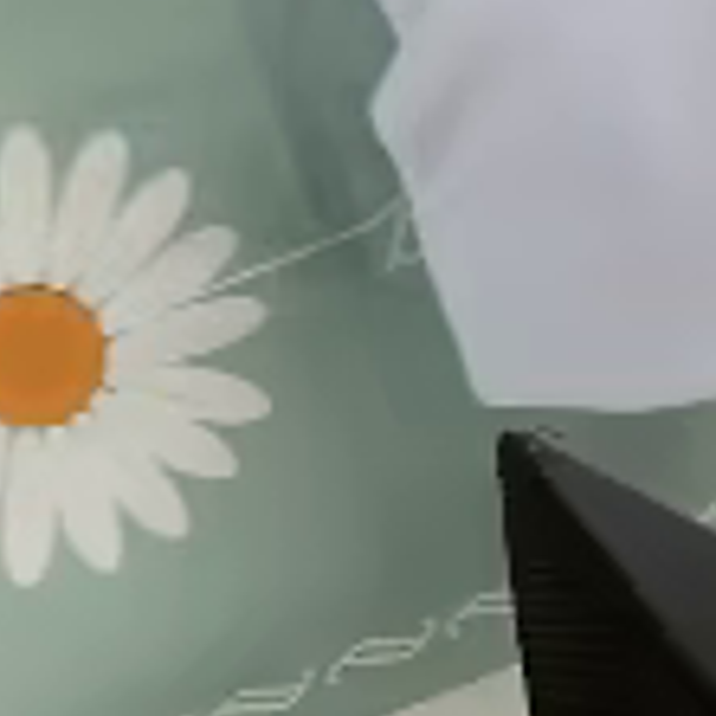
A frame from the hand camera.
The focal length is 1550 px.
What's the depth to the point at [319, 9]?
386 millimeters
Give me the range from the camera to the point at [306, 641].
428 millimeters
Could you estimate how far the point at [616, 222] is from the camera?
413 millimeters
